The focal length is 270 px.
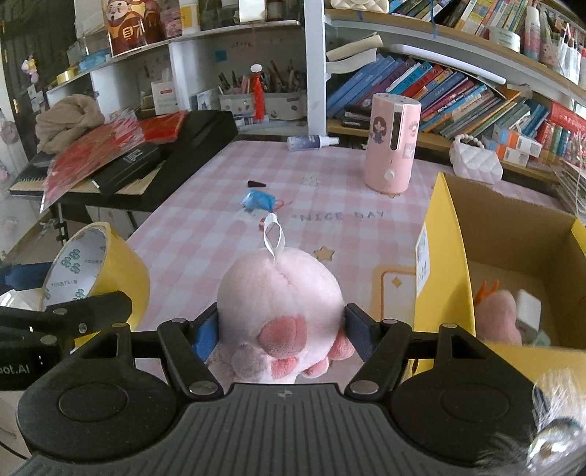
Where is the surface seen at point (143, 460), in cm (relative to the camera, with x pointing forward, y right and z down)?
(3.3, -2.5, 3.9)

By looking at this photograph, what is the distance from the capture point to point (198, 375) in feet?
0.202

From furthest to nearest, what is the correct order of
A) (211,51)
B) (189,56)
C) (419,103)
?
(211,51) > (189,56) > (419,103)

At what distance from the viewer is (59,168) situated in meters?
0.579

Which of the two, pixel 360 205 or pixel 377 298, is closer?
pixel 377 298

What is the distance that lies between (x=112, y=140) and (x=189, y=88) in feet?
0.939

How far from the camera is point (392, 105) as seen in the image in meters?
0.346

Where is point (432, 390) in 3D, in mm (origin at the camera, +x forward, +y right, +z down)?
(51, 36, 35)

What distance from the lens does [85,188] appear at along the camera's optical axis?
0.519 m

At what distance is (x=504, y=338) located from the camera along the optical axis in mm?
180

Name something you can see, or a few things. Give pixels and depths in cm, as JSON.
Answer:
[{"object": "yellow cardboard box", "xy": [445, 256], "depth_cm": 20.5}, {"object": "small blue packet", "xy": [259, 200], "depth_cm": 38.9}, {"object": "pink plush paw toy", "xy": [282, 293], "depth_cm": 10.4}, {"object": "spray bottle", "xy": [311, 141], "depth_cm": 57.8}, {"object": "white quilted purse", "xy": [474, 163], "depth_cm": 46.1}]

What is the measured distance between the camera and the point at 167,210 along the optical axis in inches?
17.26

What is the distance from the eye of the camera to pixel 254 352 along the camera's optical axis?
0.329 feet

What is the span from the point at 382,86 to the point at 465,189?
1.428ft

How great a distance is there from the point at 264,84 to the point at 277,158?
33.1cm

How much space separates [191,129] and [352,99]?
404 millimetres

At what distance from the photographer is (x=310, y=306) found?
106 millimetres
